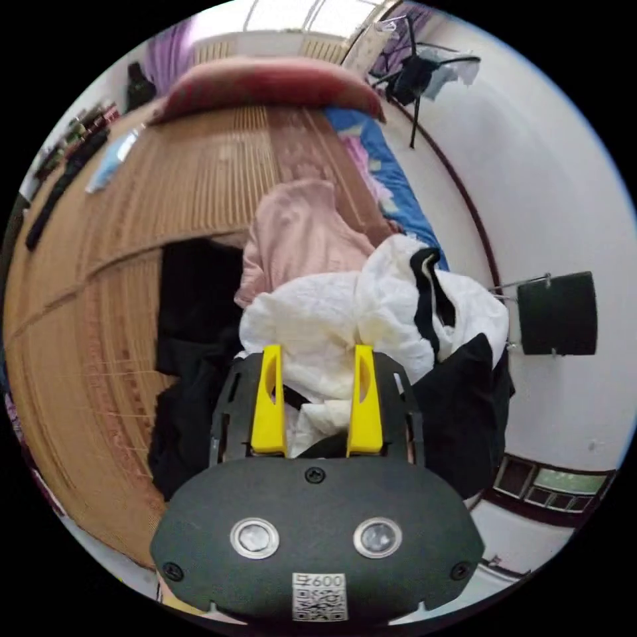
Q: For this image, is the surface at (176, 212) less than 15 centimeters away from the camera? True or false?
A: false
